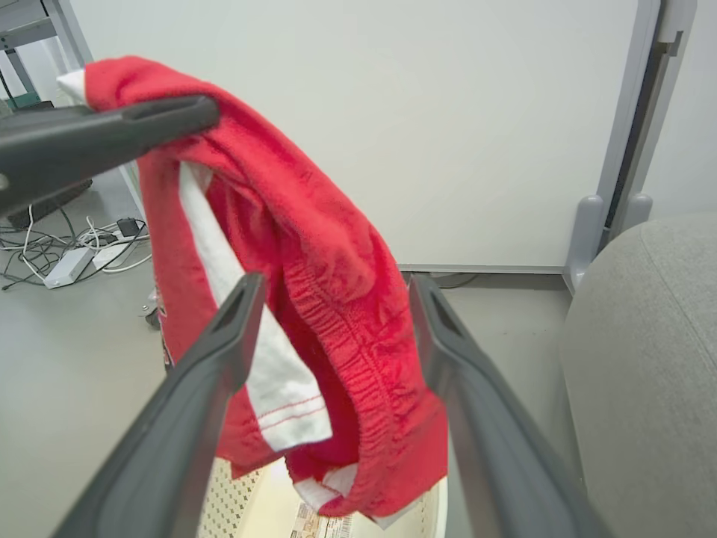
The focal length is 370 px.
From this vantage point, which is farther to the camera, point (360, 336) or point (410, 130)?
point (410, 130)

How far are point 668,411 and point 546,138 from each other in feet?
1.638

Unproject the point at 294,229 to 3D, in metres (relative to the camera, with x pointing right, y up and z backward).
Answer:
(-0.022, 0.014, -0.126)

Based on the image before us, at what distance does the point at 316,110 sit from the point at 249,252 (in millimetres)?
623

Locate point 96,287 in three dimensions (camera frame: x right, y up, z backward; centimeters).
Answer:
(-81.9, -5.7, -108.7)

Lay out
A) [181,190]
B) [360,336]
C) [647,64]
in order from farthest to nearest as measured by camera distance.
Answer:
[647,64] → [360,336] → [181,190]

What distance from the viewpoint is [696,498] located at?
0.236 metres

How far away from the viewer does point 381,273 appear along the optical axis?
0.149 metres

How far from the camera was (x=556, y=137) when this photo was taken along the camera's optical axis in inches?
25.06

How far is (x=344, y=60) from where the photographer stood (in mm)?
624

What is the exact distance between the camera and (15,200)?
93 mm

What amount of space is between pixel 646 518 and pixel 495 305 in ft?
1.878

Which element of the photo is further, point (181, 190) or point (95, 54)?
point (95, 54)

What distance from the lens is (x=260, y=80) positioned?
66.8 cm

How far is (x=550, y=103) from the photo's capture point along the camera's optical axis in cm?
60.7

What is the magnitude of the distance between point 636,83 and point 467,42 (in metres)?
0.271

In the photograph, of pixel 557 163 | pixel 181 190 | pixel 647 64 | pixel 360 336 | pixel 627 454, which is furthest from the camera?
pixel 557 163

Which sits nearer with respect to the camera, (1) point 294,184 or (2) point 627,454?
(1) point 294,184

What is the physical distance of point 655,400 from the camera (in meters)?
0.298

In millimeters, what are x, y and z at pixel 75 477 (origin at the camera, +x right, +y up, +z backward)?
(-495, -365, -595)

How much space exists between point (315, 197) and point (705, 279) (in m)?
0.382

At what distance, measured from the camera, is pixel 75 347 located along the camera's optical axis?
86.9cm

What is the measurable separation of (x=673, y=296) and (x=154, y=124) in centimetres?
42.0
